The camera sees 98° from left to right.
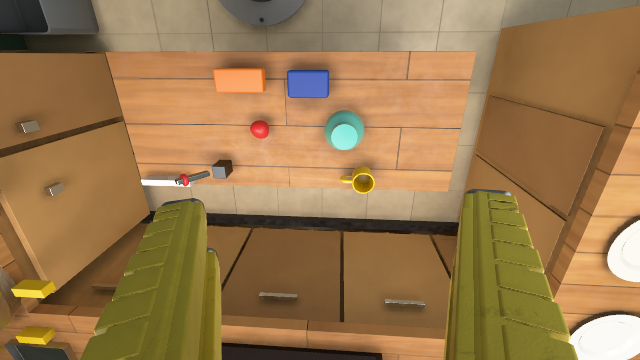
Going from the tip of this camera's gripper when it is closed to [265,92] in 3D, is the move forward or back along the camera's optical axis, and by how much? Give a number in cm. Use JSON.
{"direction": "forward", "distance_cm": 65.0}

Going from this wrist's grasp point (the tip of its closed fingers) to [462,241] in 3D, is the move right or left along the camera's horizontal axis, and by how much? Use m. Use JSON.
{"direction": "right", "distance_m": 0.043}

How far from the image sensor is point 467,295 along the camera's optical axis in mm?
75

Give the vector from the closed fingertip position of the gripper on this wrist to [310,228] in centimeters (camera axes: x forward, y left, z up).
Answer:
(183.7, 7.2, -31.6)

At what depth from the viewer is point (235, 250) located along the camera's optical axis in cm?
167.5

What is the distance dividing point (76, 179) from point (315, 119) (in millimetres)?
1301

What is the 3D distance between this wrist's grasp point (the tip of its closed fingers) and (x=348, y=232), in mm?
1738

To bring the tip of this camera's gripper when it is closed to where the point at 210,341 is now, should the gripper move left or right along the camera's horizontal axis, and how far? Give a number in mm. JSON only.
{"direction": "left", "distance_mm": 45}

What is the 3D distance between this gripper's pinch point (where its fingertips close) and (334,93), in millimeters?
692

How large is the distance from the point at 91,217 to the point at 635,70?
2188mm

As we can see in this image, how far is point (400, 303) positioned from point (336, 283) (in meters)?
0.32

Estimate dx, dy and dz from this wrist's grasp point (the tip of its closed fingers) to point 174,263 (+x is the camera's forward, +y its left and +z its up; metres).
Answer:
(-0.051, 0.054, -0.002)

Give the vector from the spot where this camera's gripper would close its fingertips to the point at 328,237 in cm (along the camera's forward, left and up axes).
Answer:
(164.9, -4.9, -34.1)

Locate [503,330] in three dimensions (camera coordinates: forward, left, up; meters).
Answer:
(0.063, -0.041, -0.034)

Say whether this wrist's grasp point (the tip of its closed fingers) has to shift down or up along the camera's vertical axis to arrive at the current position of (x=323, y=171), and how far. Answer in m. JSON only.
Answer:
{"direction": "up", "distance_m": 0.052}

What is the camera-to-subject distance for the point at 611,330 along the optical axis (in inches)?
38.82

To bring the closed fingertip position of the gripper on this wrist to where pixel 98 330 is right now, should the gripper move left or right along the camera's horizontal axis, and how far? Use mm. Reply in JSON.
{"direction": "left", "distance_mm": 62}

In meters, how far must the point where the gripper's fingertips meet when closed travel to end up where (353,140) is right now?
0.63

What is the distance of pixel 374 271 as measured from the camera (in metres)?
1.51

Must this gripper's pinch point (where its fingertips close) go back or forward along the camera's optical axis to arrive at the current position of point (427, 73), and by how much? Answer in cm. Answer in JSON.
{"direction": "forward", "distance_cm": 60.0}
